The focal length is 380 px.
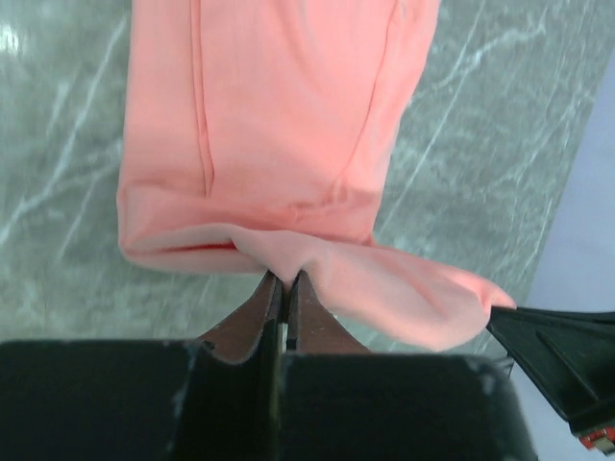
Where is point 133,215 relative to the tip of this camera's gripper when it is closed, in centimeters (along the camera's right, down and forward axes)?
(-10.3, -2.9, 8.7)

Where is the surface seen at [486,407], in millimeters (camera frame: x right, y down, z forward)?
(15, 14, 30)

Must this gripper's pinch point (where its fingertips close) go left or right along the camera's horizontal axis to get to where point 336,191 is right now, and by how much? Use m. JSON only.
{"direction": "right", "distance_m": 0.033}

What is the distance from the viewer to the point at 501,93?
461 millimetres

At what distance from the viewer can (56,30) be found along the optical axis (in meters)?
0.200

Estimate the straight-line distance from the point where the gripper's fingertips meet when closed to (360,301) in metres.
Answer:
0.044

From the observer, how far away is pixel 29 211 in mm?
216

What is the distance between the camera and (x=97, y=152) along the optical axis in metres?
0.228

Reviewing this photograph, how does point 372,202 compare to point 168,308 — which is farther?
point 372,202

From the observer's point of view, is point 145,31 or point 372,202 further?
point 372,202

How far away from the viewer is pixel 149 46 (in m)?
0.224

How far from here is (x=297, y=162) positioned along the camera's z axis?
0.989 ft

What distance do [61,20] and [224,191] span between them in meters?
0.133

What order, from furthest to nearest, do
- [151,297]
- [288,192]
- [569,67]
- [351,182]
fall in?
[569,67] → [351,182] → [288,192] → [151,297]

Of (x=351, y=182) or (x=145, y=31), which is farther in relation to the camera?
(x=351, y=182)

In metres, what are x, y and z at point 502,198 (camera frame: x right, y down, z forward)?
(0.281, -0.050, 0.535)

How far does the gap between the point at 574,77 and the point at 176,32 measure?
601 millimetres

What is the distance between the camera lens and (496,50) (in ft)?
1.417

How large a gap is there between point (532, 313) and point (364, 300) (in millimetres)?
142

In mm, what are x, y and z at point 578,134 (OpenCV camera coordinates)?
(464, -167, 633)

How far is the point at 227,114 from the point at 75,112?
0.301ft

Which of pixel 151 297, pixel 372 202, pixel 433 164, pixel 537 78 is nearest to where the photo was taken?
pixel 151 297

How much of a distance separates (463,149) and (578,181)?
370mm

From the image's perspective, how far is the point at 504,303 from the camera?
26.1 cm

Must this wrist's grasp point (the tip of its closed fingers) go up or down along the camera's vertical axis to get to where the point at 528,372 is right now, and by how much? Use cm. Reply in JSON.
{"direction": "down", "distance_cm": 7.4}

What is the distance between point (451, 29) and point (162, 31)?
292mm

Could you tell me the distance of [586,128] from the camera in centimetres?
64.6
